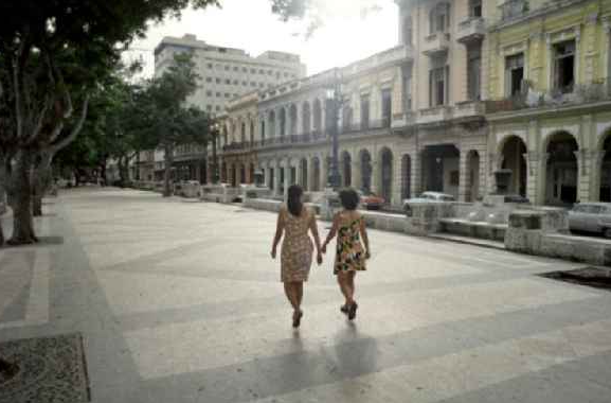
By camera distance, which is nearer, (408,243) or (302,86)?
(408,243)

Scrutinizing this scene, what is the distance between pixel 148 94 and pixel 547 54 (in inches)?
1210

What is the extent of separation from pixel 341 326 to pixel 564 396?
2507 mm

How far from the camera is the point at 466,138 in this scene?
88.9ft

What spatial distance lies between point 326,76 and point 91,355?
37.9 meters

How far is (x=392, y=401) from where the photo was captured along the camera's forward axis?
3831 mm

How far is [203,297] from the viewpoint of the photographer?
7166mm

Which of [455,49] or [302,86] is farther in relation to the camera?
[302,86]

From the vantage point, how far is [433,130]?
29.4 metres

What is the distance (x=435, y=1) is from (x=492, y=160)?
36.6 feet

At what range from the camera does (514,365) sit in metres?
4.55

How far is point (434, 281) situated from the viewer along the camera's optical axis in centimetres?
827

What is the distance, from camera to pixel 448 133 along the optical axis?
1118 inches

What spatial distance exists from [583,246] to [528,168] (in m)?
14.9

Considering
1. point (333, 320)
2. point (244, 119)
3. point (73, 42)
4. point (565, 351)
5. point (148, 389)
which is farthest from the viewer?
point (244, 119)

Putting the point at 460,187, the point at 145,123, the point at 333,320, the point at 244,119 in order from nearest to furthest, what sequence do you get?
the point at 333,320, the point at 460,187, the point at 145,123, the point at 244,119

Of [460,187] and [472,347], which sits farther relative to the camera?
[460,187]

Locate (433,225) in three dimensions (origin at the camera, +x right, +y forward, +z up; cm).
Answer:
(388, 1477, -72)

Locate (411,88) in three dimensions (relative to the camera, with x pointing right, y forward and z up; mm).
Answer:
(6816, 31604, 7241)

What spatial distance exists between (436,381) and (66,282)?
6534 millimetres

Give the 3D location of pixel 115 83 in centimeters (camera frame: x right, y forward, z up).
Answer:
(-800, 2085, 498)

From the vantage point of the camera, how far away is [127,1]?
7.61m

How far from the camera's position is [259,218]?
20.6 m
